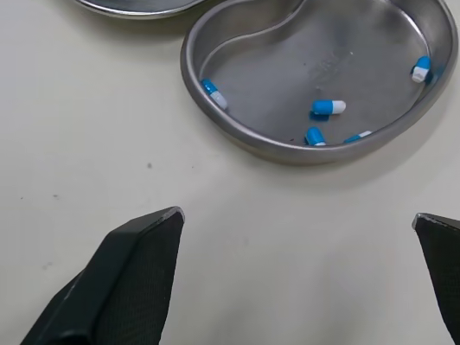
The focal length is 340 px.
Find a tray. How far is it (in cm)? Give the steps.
Pixel: (279, 49)
Edges: (183, 76), (450, 76)
Span in pixels = 450 − 183 = 267 px
Real span ≈ 14.4 cm
Distance from the camera = focal length × real span / span in pixels = 340 × 14.4 / 267 = 18.3 cm
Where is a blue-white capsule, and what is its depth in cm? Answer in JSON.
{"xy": [422, 68], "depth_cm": 20.7}
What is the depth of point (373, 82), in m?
0.21
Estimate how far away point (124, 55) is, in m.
0.18
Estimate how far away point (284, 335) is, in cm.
13.8
